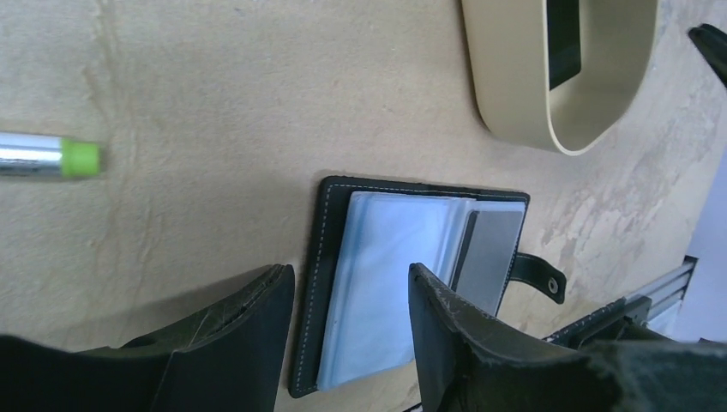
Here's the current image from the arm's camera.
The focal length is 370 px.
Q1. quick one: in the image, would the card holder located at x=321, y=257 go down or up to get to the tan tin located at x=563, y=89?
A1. up

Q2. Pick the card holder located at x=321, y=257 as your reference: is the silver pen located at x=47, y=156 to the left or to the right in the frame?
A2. left

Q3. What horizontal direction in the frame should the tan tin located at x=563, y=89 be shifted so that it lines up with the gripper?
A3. left

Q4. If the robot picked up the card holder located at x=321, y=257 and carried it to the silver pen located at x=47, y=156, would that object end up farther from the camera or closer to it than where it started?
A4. closer

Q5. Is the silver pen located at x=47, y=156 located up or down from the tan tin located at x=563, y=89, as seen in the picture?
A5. down

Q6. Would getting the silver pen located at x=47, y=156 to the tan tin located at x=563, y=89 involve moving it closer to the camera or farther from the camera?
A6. farther

